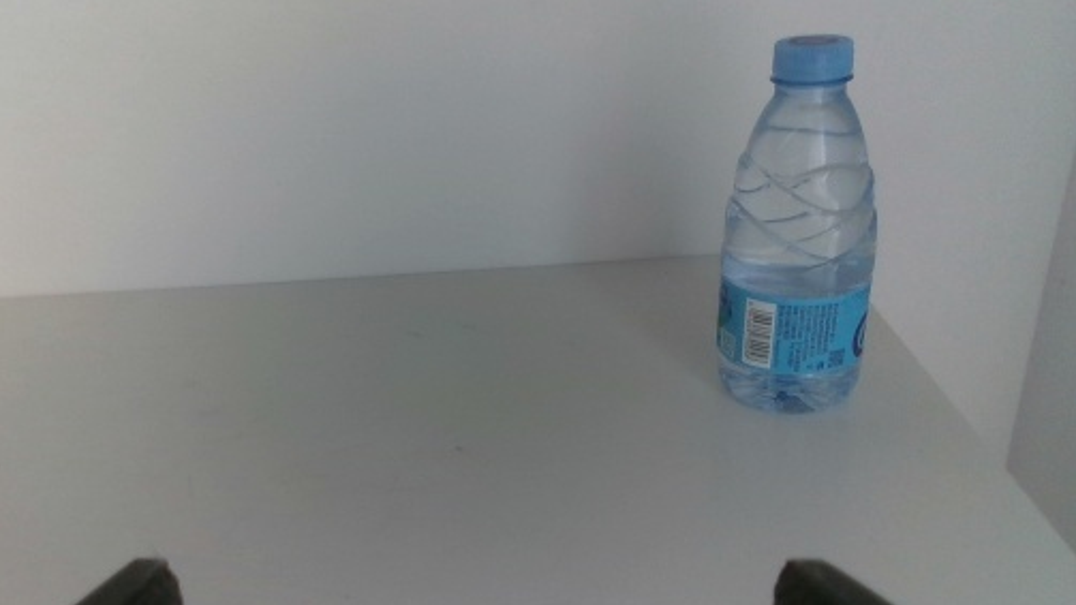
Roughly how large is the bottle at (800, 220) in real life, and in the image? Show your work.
Physical span ≈ 16.3 cm
Opposite edges: (786, 410), (814, 37)
Span in pixels = √((814 − 786)² + (410 − 37)²) = 374 px
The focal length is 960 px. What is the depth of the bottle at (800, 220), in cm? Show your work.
Depth = focal length × physical span ÷ span in pixels = 960 × 16.3 ÷ 374 = 41.8 cm
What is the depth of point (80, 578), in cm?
39.1
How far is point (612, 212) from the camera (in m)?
0.627
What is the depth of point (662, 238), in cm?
63.5
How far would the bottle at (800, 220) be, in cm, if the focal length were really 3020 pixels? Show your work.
Depth = focal length × physical span ÷ span in pixels = 3020 × 16.3 ÷ 374 = 131.6 cm
